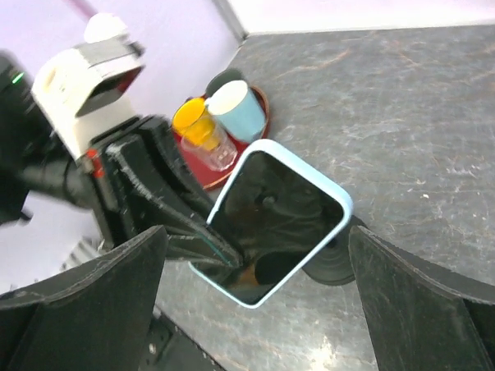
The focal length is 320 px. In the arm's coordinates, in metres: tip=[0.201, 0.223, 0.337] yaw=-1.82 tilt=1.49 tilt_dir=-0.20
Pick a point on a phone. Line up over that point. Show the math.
Phone: at (283, 210)
Going straight down, the gripper lands at: (385, 341)
Error right in the picture ≈ -0.005 m
Error up in the picture ≈ 0.038 m
Picture right, in the arm's axes = (cos(yaw), sin(yaw)) = (cos(-1.82), sin(-1.82)) = (-0.247, -0.969)
Picture up, in the arm's axes = (-sin(yaw), cos(yaw)) = (0.969, -0.247)
Move = error right × picture right + error up × picture up = -0.005 × (-0.247, -0.969) + 0.038 × (0.969, -0.247) = (0.038, -0.005) m
Goal = tip + move = (0.201, 0.223) + (0.038, -0.005) = (0.239, 0.218) m
Length of the move = √(0.038² + (-0.005)²) = 0.038 m
Lined up before the move (within 0.02 m)? 0.038 ≥ 0.02, so no
